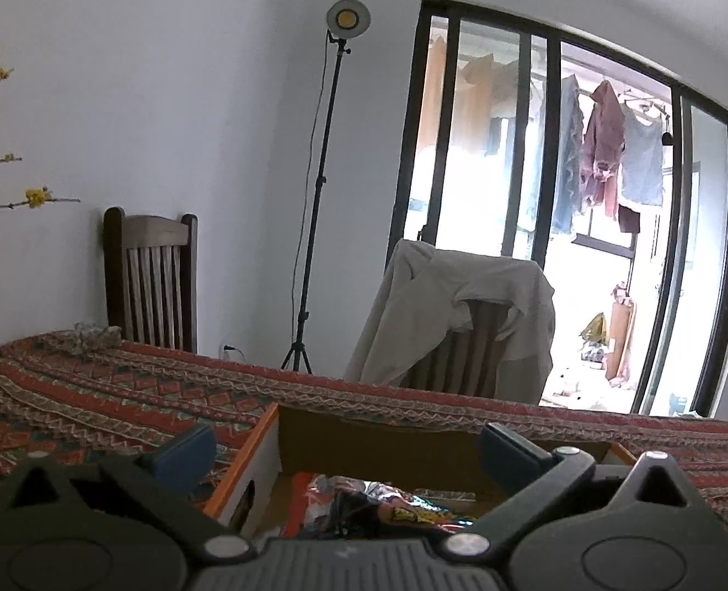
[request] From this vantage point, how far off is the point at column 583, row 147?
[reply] approx. 2.42 m
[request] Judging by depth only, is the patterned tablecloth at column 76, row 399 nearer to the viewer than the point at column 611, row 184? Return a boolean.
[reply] true
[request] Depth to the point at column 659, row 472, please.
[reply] approx. 0.07 m
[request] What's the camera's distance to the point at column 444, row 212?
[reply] approx. 1.99 m
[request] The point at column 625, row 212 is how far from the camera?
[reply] approx. 3.12 m
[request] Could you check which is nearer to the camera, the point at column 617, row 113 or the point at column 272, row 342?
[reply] the point at column 272, row 342
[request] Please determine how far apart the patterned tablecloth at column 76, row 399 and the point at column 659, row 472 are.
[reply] approx. 0.51 m
